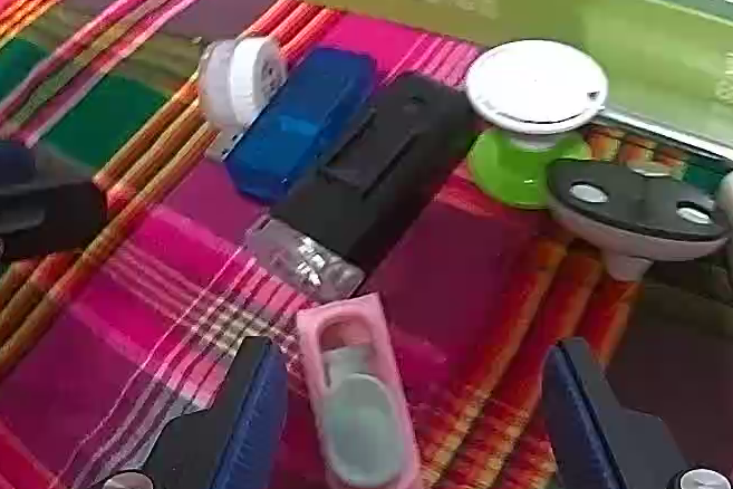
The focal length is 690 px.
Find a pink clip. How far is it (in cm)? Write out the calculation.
Position in the image: (360, 418)
Endpoints: (313, 424), (407, 401)
Apparent size = √((407 - 313)² + (424 - 401)²) = 97 px
Physical size ≈ 1.9 cm
Distance = focal length · physical size / apparent size = 690 · 1.9 / 97 = 13.5 cm
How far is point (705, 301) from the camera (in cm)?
15.3
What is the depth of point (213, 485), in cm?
7.9
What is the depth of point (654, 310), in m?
0.153
